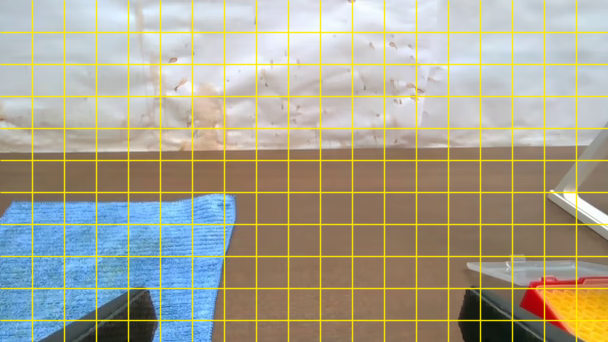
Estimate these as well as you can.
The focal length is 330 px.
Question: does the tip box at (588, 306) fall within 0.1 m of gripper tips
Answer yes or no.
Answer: no

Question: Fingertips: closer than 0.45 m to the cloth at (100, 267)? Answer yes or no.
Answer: yes

